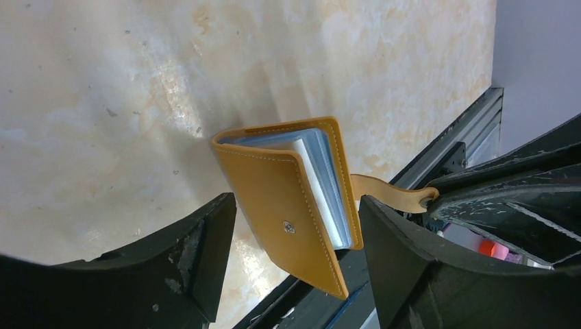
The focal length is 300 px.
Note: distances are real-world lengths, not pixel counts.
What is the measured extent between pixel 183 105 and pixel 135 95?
0.03m

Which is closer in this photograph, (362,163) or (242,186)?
(242,186)

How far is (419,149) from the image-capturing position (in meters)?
0.39

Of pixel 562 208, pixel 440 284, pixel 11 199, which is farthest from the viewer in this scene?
pixel 562 208

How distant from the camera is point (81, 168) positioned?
141mm

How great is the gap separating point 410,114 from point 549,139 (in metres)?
0.21

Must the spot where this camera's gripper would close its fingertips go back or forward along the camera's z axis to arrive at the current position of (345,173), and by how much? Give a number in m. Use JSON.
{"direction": "forward", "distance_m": 0.026}

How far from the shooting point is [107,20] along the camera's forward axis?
137mm

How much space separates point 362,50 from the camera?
0.881ft

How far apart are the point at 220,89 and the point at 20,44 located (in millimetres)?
91

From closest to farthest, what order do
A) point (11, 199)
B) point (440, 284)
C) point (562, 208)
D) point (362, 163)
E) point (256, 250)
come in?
point (440, 284) < point (11, 199) < point (562, 208) < point (256, 250) < point (362, 163)

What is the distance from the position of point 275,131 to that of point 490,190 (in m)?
0.12

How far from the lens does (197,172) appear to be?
0.18 metres

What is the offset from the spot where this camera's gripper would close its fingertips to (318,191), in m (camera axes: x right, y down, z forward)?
(0.014, -0.004, 0.023)

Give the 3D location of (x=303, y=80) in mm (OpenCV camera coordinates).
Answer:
(6, -64, 227)

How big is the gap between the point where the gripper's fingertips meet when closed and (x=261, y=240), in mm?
76

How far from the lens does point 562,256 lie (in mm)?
157

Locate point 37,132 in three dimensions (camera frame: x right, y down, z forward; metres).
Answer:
(-0.113, -0.014, 0.128)

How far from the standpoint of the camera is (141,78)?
0.15m

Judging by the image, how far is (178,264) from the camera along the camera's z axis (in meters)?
0.08

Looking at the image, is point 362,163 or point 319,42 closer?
point 319,42

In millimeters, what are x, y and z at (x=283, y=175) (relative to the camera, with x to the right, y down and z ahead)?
(-6, 5, 143)

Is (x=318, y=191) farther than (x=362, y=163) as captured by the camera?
No

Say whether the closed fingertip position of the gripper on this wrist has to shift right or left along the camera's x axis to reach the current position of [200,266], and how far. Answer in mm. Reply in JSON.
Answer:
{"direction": "left", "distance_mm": 31}

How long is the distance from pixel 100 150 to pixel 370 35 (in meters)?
0.24

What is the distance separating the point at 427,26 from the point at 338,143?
0.26 meters

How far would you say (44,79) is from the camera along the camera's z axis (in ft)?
0.41
